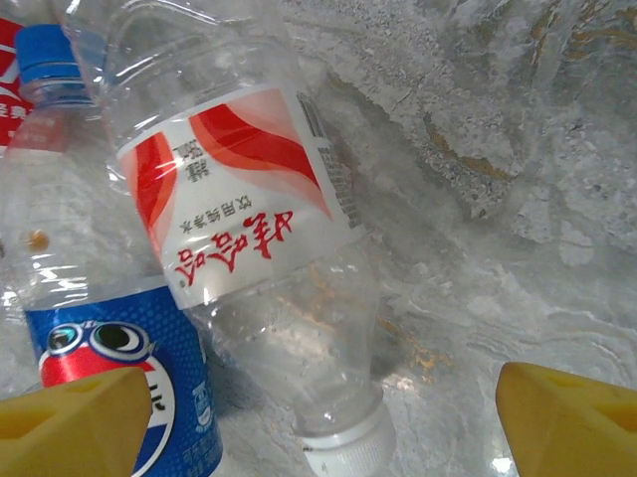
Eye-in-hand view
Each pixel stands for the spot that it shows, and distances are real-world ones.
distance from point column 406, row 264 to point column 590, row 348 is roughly 74mm
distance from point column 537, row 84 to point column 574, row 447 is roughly 119mm
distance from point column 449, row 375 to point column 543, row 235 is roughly 66mm
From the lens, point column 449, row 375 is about 157mm away.
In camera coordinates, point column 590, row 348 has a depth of 143mm.
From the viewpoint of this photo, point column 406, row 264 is 155mm away.
